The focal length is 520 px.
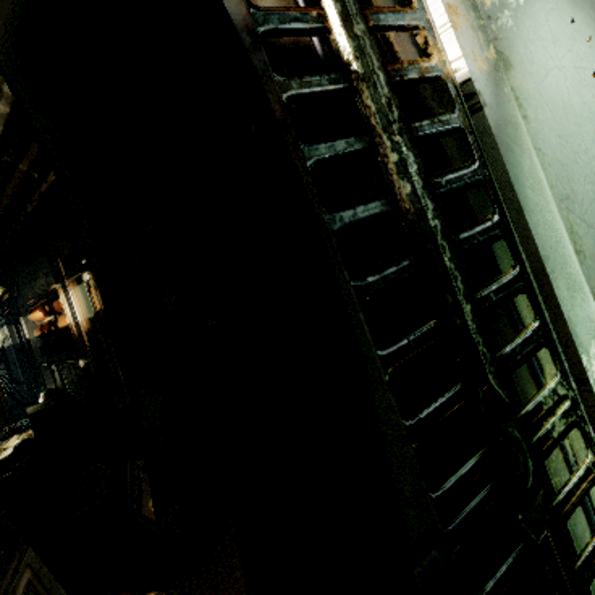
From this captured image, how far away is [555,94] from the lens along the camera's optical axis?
1497mm

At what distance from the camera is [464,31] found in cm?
120

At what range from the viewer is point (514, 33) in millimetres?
1420

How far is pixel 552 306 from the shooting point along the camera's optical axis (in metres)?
1.26

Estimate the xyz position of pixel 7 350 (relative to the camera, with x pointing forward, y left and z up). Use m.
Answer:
(12.56, 7.45, -1.30)

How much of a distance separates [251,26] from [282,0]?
0.15 metres

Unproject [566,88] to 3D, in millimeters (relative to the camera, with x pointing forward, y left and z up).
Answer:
(1549, -763, 616)

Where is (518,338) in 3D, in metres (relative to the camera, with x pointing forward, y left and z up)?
(1.18, -0.45, -0.07)

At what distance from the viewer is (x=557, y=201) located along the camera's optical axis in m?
1.39

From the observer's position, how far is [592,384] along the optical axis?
1.27m

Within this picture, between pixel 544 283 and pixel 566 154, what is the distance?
452mm

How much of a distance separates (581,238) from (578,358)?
0.35 m

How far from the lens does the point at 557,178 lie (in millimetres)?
1411

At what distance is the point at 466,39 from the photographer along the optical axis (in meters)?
1.20

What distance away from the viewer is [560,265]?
4.19 feet

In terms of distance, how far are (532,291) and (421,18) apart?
665 millimetres
